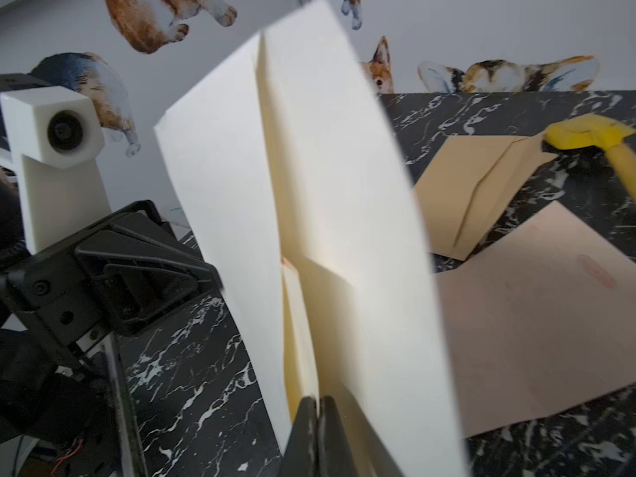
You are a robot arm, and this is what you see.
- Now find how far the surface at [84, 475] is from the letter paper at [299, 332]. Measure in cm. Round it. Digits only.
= 40
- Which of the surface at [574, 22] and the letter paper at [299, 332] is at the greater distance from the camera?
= surface at [574, 22]
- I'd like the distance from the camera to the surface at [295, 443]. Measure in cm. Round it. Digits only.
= 7
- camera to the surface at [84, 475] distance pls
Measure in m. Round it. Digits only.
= 0.31
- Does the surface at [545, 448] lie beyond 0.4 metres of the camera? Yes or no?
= No
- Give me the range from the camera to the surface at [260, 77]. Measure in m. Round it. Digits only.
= 0.07
